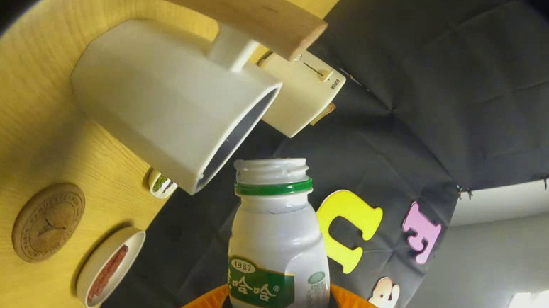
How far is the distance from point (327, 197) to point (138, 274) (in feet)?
2.912

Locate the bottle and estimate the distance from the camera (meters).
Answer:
(276, 263), 0.088 meters

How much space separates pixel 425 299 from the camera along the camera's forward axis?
1.648 meters

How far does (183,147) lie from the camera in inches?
4.15

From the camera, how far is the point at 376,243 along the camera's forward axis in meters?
1.034

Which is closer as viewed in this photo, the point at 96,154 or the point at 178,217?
the point at 96,154

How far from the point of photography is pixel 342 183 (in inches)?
42.29

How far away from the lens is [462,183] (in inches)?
56.92

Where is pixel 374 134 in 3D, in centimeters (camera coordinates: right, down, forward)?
(56.4, -14.9, 124.9)

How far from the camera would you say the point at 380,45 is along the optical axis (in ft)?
3.303

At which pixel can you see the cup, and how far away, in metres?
[173, 101], 0.104 metres

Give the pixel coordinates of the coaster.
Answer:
(48, 222)

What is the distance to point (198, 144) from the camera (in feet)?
0.343

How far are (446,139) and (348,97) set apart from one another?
29.50 inches

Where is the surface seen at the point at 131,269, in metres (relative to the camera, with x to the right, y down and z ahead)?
(-0.543, 0.454, 0.637)

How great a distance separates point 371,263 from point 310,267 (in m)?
1.153

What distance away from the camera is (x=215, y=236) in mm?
786

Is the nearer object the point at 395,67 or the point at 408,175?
the point at 395,67

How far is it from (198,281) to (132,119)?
2.741 ft

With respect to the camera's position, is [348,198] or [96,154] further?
[348,198]
